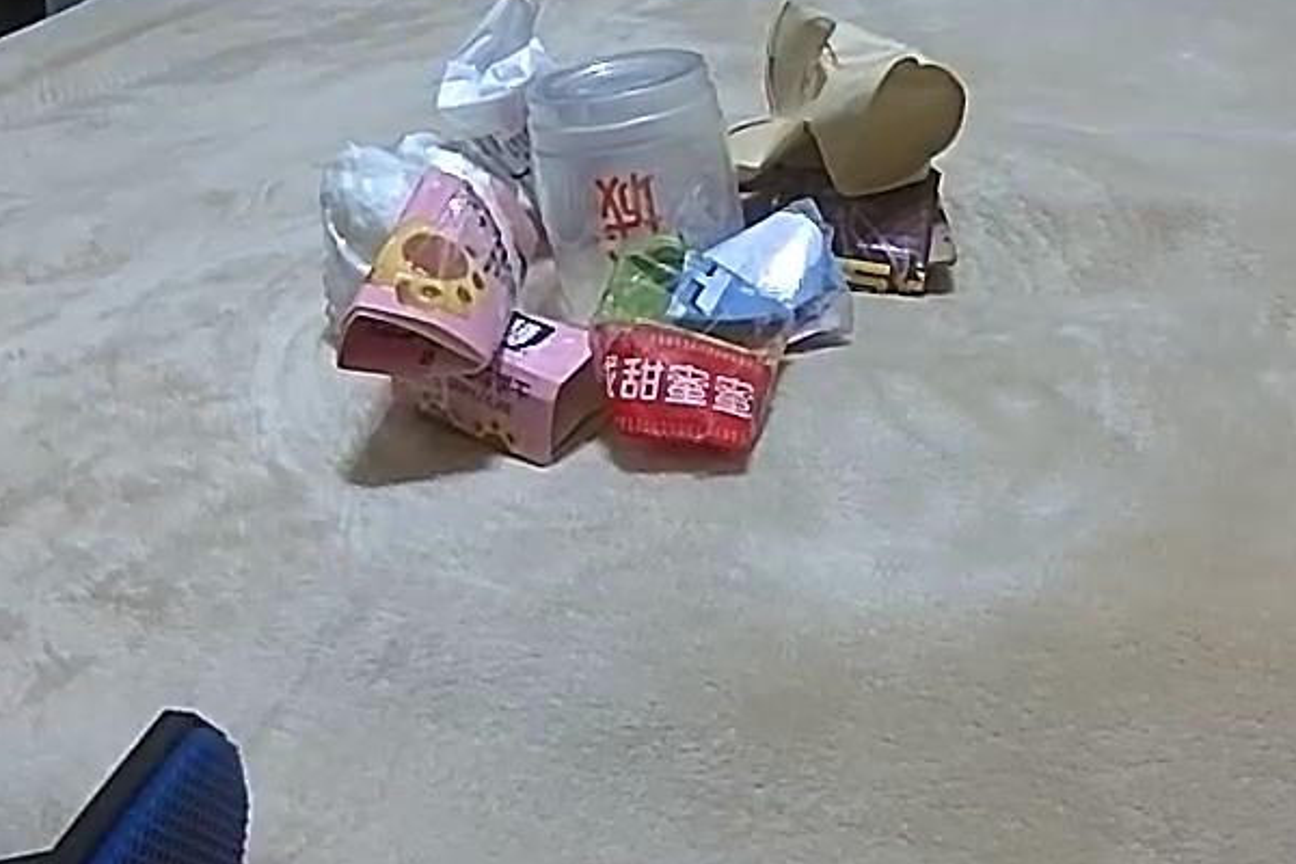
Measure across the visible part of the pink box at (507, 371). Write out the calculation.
Actual size ≈ 3.5 cm
Opposite edges: (478, 437), (532, 317)
Apparent size = √((532 − 478)² + (437 − 317)²) = 132 px
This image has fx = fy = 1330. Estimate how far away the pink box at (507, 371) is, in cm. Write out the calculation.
Depth = focal length × actual size / apparent size = 1330 × 3.5 / 132 = 35.3 cm
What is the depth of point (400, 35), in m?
0.681
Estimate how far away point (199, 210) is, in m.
0.498
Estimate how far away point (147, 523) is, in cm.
33.5
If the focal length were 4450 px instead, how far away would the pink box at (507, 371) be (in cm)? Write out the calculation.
Depth = focal length × actual size / apparent size = 4450 × 3.5 / 132 = 118.0 cm
